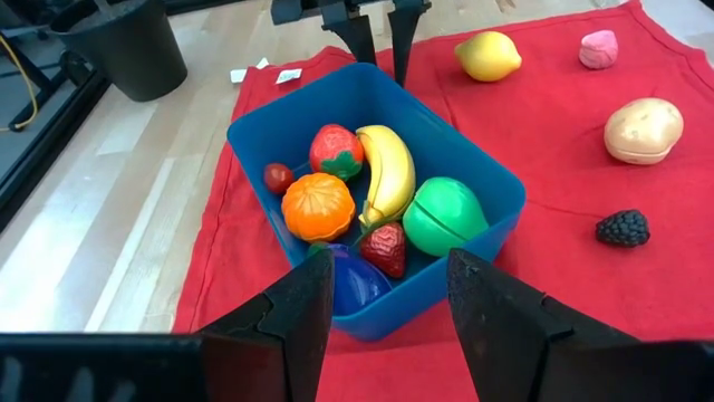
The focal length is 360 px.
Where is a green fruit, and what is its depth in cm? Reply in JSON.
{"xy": [444, 214], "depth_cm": 21.1}
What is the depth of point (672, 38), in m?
0.335
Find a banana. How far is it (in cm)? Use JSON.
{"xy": [389, 169], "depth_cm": 26.1}
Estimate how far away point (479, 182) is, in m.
0.222
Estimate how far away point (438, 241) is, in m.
0.215
